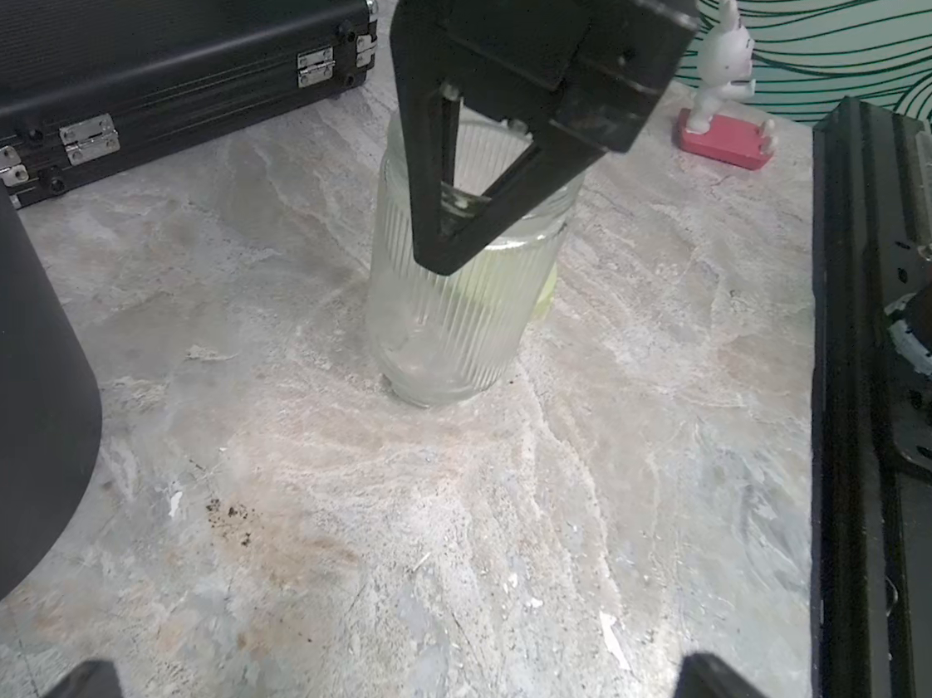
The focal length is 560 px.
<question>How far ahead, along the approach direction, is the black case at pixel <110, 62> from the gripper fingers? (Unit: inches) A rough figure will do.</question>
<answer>13 inches.</answer>
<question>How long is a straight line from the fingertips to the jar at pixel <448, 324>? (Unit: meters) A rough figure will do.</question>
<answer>0.17 meters.</answer>
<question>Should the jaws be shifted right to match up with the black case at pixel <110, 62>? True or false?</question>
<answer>False.</answer>
